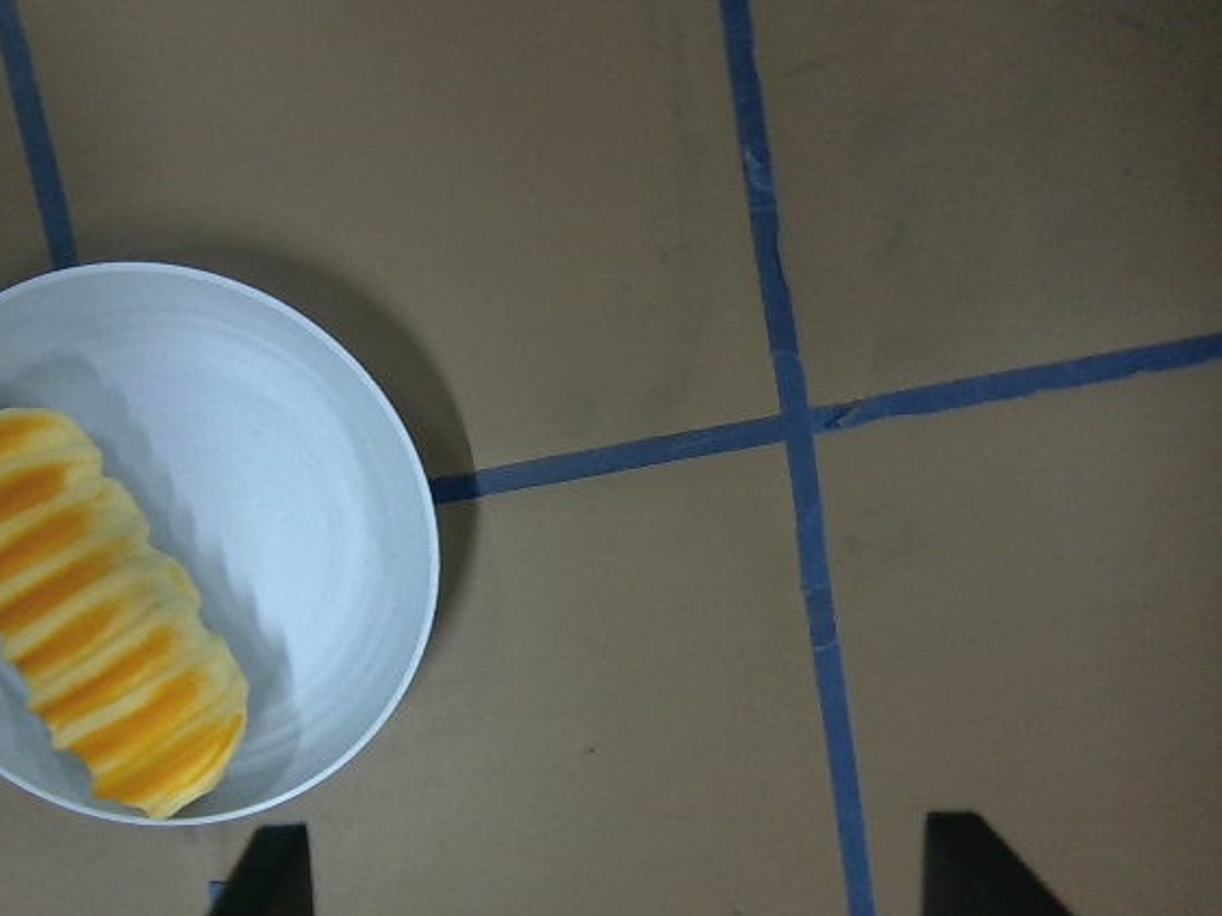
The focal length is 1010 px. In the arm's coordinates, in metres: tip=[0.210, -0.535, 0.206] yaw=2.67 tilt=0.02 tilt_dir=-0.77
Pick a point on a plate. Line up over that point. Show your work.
Plate: pixel (317, 500)
Going straight down, the gripper lands at: (582, 572)
Offset right in the image ≈ -0.096 m
Offset up in the image ≈ 0.028 m
Image right, in the arm's axes = (cos(yaw), sin(yaw)) = (cos(2.67), sin(2.67)) = (-0.891, 0.454)
Image up, in the arm's axes = (-sin(yaw), cos(yaw)) = (-0.454, -0.891)
Move = offset right · image right + offset up · image up = -0.096 · (-0.891, 0.454) + 0.028 · (-0.454, -0.891) = (0.073, -0.069) m
Goal = tip + move = (0.210, -0.535) + (0.073, -0.069) = (0.283, -0.604) m
Distance to move = √(0.073² + (-0.069)²) = 0.100 m
Already lined up (within 0.02 m)? 0.100 ≥ 0.02, so no
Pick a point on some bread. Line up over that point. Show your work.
Bread: pixel (74, 606)
Going straight down, the gripper lands at: (582, 572)
Offset right in the image ≈ -0.168 m
Offset up in the image ≈ 0.000 m
Image right, in the arm's axes = (cos(yaw), sin(yaw)) = (cos(2.67), sin(2.67)) = (-0.891, 0.454)
Image up, in the arm's axes = (-sin(yaw), cos(yaw)) = (-0.454, -0.891)
Move = offset right · image right + offset up · image up = -0.168 · (-0.891, 0.454) + 0.000 · (-0.454, -0.891) = (0.150, -0.076) m
Goal = tip + move = (0.210, -0.535) + (0.150, -0.076) = (0.360, -0.611) m
Distance to move = √(0.150² + (-0.076)²) = 0.168 m
Already lined up (within 0.02 m)? 0.168 ≥ 0.02, so no
